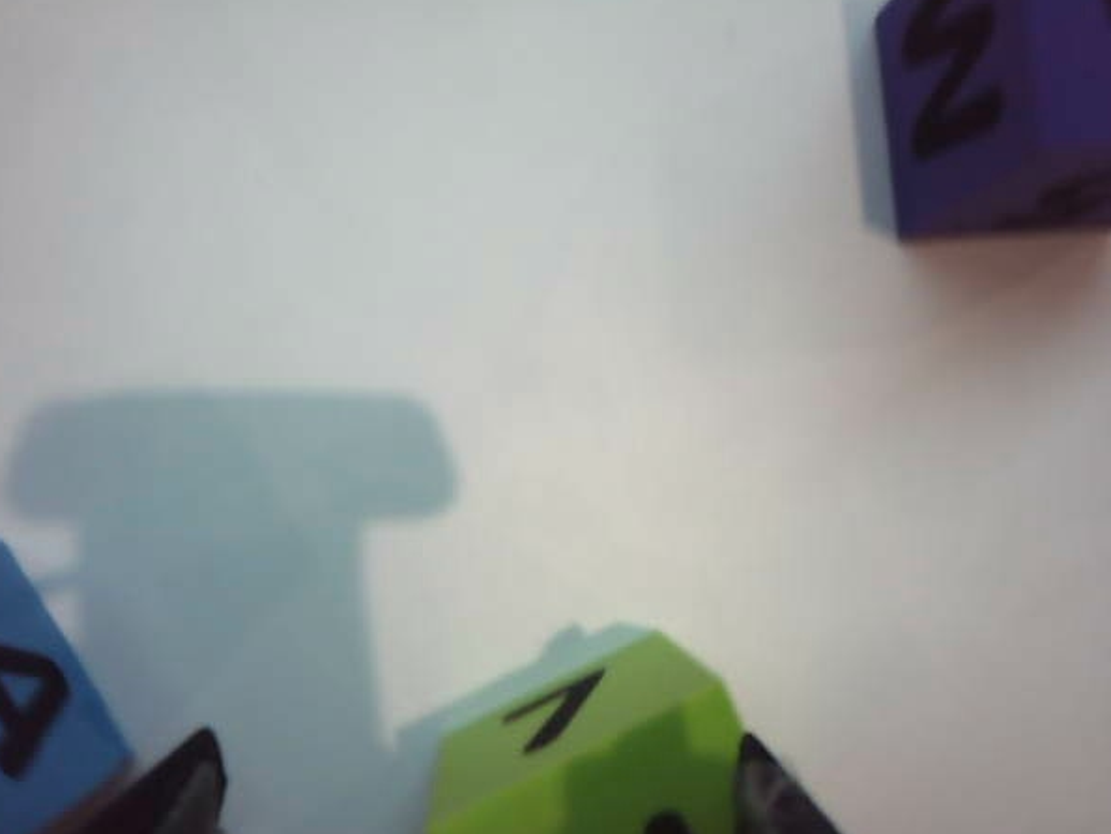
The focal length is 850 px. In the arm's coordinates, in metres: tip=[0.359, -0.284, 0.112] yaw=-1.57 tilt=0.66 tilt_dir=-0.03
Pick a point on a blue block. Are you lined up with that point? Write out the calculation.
Blue block: at (32, 741)
Where the gripper would land, going straight down: (499, 669)
Gap right in the image ≈ -0.076 m
Gap up in the image ≈ -0.009 m
Image right, in the arm's axes = (cos(yaw), sin(yaw)) = (cos(-1.57), sin(-1.57)) = (0.001, -1.000)
Image up, in the arm's axes = (-sin(yaw), cos(yaw)) = (1.000, 0.001)
Move = gap right × image right + gap up × image up = -0.076 × (0.001, -1.000) + (-0.009) × (1.000, 0.001) = (-0.009, 0.076) m
New position = tip + move = (0.359, -0.284) + (-0.009, 0.076) = (0.350, -0.208) m
Distance to move = √((-0.009)² + 0.076²) = 0.077 m
Lined up (within 0.02 m)? 0.077 ≥ 0.02, so no
